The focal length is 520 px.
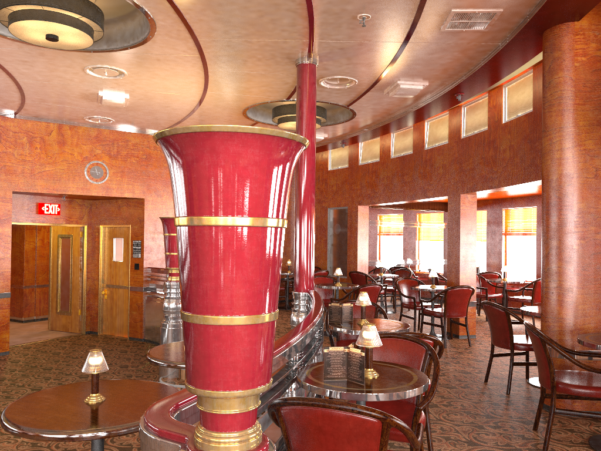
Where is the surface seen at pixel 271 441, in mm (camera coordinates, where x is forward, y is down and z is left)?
(1351, 543, 75)

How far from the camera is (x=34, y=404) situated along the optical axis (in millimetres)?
2531

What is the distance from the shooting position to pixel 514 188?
255 inches

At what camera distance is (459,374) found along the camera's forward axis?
538 centimetres

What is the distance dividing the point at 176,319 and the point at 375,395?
435cm

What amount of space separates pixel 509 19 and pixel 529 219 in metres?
6.40

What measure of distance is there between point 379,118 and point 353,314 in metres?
3.85

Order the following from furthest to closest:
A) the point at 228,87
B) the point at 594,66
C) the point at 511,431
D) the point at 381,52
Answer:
the point at 228,87, the point at 381,52, the point at 594,66, the point at 511,431

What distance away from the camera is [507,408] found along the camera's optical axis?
14.2ft

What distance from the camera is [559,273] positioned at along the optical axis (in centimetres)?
420

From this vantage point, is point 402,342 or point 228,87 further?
point 228,87

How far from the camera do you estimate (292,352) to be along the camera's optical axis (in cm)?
262

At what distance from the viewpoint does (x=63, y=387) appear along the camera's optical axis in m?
2.82

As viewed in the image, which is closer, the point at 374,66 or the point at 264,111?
the point at 374,66

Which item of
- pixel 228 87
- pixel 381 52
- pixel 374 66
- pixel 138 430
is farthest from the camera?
pixel 228 87

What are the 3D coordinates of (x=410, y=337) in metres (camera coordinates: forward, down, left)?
(3.10, 0.63, -0.66)

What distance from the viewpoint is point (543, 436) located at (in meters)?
3.71

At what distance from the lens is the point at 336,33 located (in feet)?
15.1

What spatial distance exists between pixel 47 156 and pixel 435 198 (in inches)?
239

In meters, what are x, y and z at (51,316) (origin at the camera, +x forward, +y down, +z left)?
(9.85, 1.59, 4.71)

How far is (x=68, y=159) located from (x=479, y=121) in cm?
624

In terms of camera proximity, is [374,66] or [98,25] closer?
[98,25]

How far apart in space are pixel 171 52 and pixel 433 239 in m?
7.81
